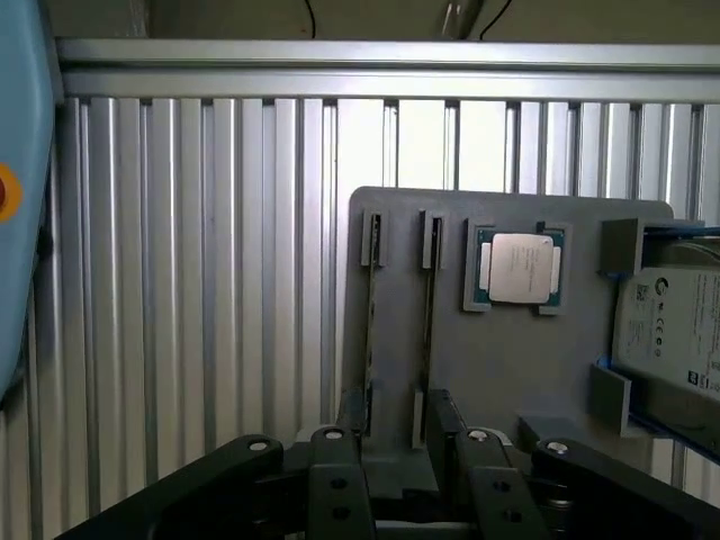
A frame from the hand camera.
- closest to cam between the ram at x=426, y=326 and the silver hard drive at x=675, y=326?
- The silver hard drive.
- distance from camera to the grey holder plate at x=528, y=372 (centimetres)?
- 28.7 centimeters.
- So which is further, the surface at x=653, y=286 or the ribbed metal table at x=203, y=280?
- The ribbed metal table at x=203, y=280.
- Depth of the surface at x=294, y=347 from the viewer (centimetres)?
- 29.4 centimeters.
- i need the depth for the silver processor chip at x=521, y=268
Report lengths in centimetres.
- 27.0 centimeters.
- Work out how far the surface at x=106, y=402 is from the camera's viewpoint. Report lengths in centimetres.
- 29.6 centimeters.
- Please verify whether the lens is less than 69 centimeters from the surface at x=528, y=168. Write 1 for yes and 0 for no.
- 1
